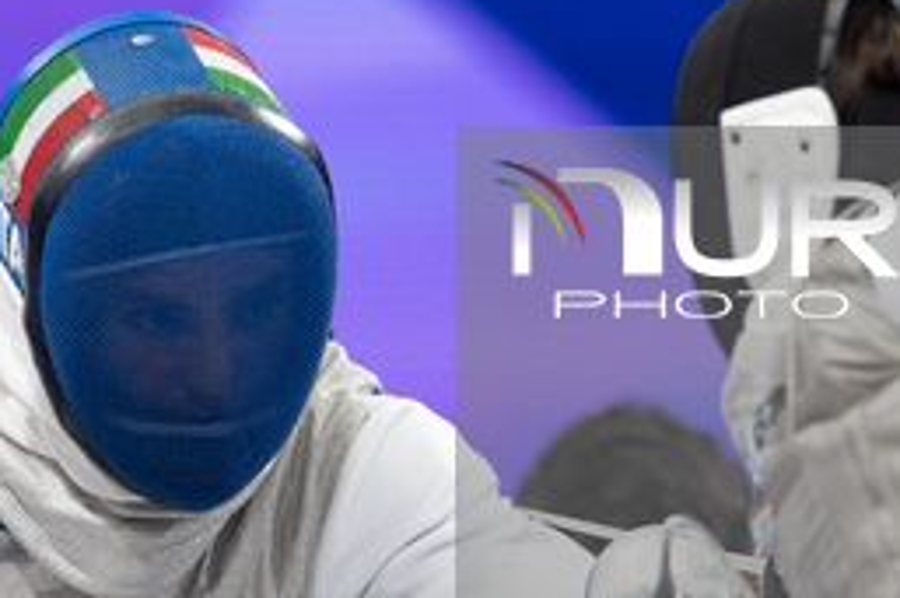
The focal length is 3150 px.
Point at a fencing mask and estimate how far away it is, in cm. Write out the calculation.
Pixel: (166, 253)
Edge pixels: (113, 19), (218, 501)
Apparent size = √((218 − 113)² + (501 − 19)²) = 493 px
Physical size ≈ 34.0 cm
Distance = focal length × physical size / apparent size = 3150 × 34.0 / 493 = 217.2 cm
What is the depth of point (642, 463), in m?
1.949
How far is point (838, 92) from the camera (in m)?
1.972
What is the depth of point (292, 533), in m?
2.310
